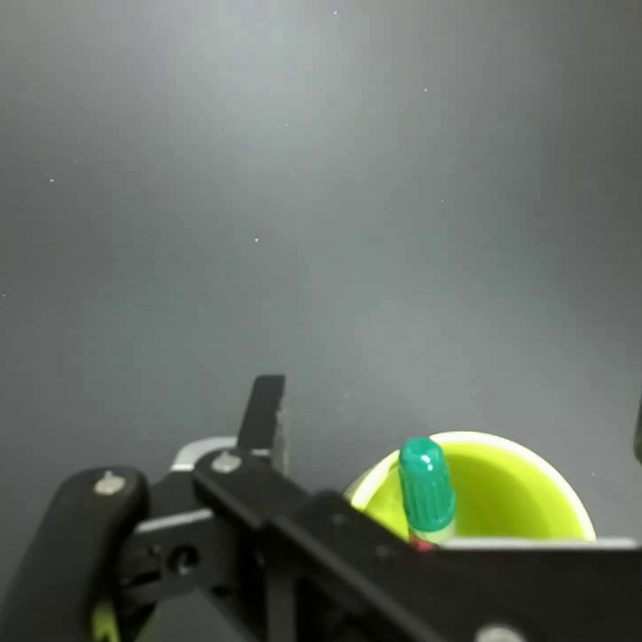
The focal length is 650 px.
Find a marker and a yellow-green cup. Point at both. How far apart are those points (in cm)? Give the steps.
Marker: at (425, 482), depth ≈ 20.3 cm
Yellow-green cup: at (516, 500), depth ≈ 24.2 cm
Gap across the image ≈ 4.2 cm
Depth gap = 24.2 - 20.3 = 3.9 cm
Distance = √(gap across the image² + depth gap²) = √(4.2² + 3.9²) = 5.7 cm
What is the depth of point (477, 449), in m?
0.223
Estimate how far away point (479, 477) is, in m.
0.246
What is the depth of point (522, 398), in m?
0.323
